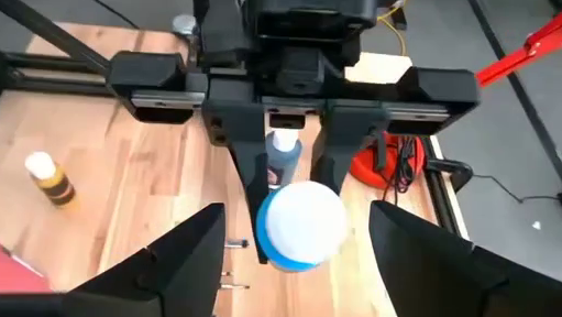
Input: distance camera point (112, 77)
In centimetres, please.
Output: 16.0 centimetres.
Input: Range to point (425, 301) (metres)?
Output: 0.077 metres.
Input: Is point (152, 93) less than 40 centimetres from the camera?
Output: Yes.
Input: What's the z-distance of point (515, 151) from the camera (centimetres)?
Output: 183.0 centimetres.
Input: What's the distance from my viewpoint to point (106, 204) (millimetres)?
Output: 507 millimetres.
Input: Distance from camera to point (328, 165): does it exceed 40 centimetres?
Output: No.
